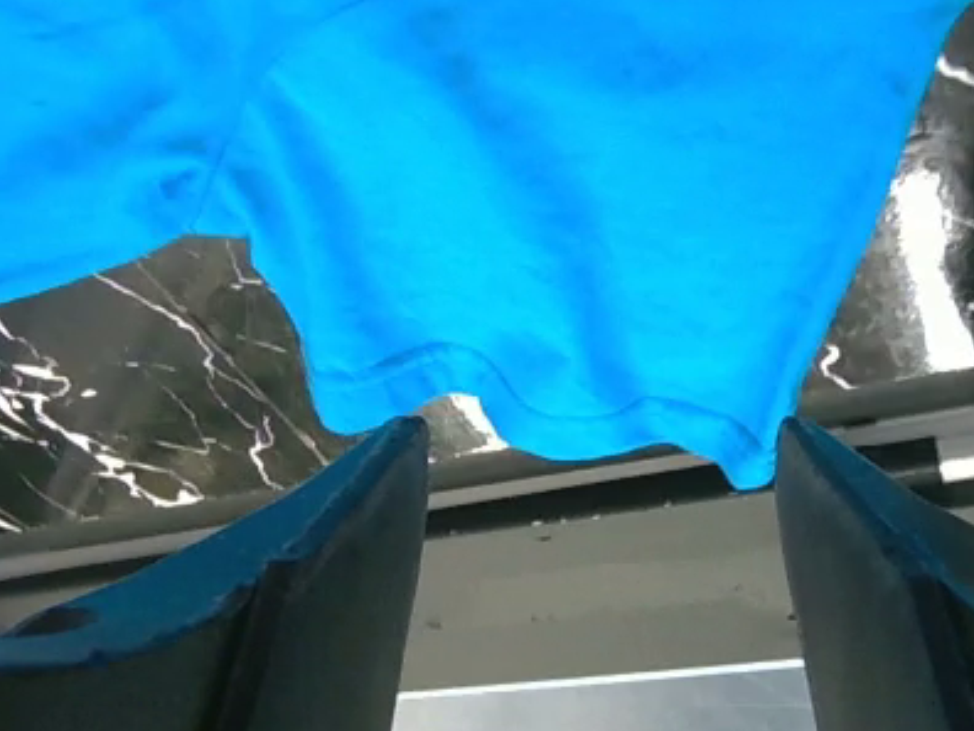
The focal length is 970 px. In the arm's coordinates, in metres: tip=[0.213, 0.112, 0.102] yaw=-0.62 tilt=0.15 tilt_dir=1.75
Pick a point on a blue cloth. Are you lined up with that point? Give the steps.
Blue cloth: pixel (537, 25)
Spot straight below the gripper: (645, 120)
Error right in the picture ≈ -0.023 m
Error up in the picture ≈ 0.023 m
Picture right, in the arm's axes = (cos(yaw), sin(yaw)) = (cos(-0.62), sin(-0.62)) = (0.814, -0.581)
Picture up, in the arm's axes = (-sin(yaw), cos(yaw)) = (0.581, 0.814)
Move = error right × picture right + error up × picture up = -0.023 × (0.814, -0.581) + 0.023 × (0.581, 0.814) = (-0.005, 0.032) m
New position = tip + move = (0.213, 0.112) + (-0.005, 0.032) = (0.208, 0.144) m
Length of the move = √((-0.005)² + 0.032²) = 0.032 m
Lined up (within 0.02 m)? 0.032 ≥ 0.02, so no
